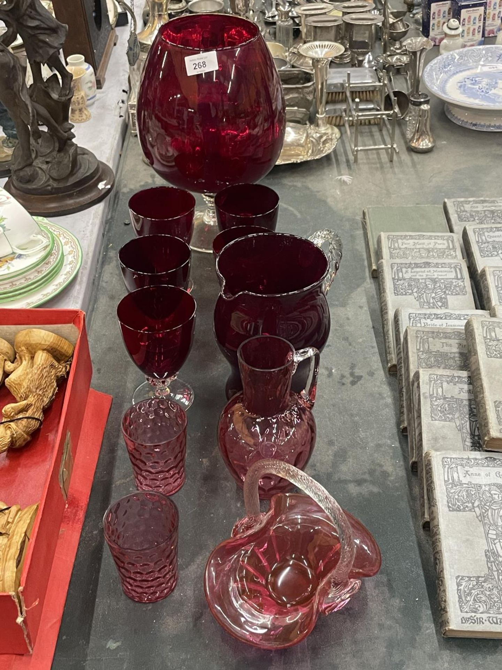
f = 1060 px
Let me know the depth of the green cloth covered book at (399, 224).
1.35 meters
